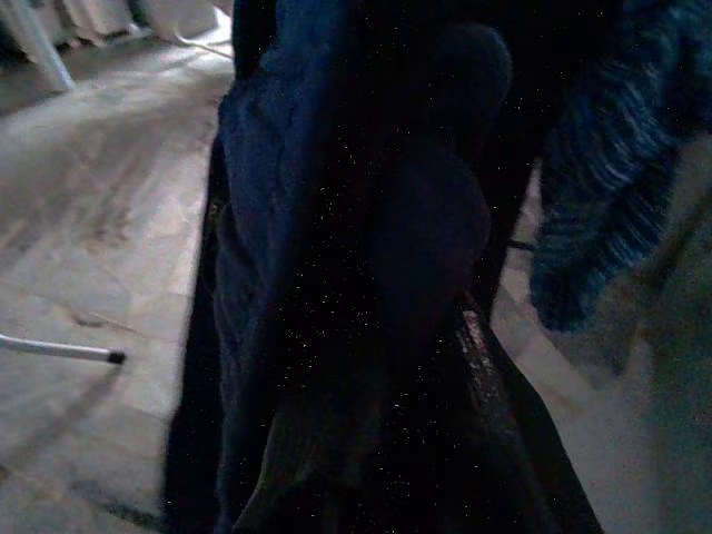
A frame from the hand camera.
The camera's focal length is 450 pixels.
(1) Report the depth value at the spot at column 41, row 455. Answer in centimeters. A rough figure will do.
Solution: Around 75 centimeters.
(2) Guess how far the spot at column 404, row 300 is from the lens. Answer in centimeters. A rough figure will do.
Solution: Around 6 centimeters.
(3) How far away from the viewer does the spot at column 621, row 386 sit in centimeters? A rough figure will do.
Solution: Around 82 centimeters.
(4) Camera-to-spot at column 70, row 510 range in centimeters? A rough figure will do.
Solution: Around 69 centimeters.
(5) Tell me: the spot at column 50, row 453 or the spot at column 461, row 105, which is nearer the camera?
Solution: The spot at column 461, row 105.
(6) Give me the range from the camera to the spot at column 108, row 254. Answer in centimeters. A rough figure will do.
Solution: Around 107 centimeters.
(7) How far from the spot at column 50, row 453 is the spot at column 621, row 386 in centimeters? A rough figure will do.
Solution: Around 101 centimeters.
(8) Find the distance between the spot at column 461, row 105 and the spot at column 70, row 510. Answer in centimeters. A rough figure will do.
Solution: Around 88 centimeters.
